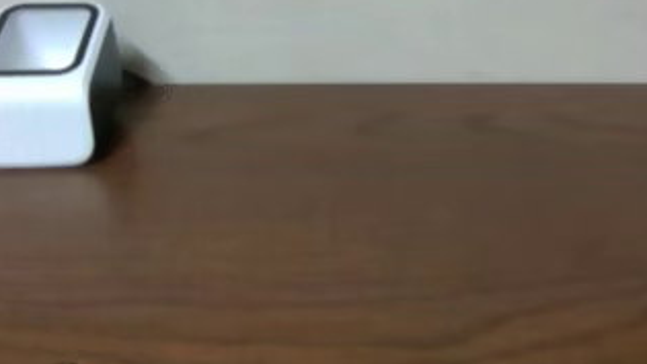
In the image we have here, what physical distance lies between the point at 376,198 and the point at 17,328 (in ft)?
0.727

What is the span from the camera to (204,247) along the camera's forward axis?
1.381 feet

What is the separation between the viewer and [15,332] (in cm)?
36.7

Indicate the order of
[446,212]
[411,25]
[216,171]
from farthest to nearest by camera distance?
[411,25]
[216,171]
[446,212]

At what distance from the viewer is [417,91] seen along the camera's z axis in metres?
0.604

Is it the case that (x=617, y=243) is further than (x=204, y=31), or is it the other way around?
(x=204, y=31)

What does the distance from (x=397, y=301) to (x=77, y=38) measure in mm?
326

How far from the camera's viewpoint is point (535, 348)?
32.9 centimetres

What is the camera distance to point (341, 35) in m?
0.602

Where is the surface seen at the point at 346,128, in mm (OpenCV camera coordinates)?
(20, -44, 545)

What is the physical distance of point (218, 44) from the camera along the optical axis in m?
0.616

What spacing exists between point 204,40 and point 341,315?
342 mm

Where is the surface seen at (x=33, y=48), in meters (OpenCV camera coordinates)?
(-0.210, -0.099, 0.523)

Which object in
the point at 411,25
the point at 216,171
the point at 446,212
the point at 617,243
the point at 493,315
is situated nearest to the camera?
the point at 493,315

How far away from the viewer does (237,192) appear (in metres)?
0.473

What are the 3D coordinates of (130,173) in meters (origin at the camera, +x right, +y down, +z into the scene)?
(-0.136, -0.006, 0.502)

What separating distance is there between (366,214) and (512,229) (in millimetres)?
95

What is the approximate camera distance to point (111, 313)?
0.375 m

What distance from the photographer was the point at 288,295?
37.8 cm

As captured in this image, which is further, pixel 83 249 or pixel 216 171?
pixel 216 171

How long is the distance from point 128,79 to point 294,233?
294 mm

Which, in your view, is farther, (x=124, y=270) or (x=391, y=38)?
(x=391, y=38)

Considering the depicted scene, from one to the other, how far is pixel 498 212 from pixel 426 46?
0.727 feet
